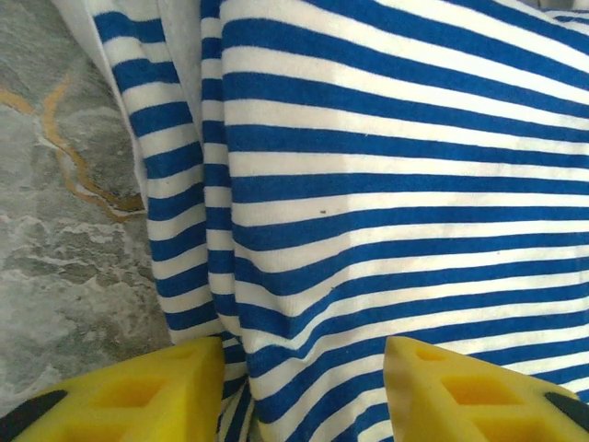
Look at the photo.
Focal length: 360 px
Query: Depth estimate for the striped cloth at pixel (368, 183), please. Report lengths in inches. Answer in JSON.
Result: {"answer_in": 3.3}
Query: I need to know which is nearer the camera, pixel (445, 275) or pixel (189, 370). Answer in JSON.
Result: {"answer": "pixel (189, 370)"}
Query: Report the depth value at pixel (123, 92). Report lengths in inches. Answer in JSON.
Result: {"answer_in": 3.0}
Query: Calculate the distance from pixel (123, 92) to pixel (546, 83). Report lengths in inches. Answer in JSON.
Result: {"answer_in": 4.5}
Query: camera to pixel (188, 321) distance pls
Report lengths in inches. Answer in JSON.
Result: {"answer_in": 3.5}
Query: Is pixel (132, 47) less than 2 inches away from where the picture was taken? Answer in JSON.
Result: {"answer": false}
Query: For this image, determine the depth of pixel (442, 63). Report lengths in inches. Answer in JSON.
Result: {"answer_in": 3.4}
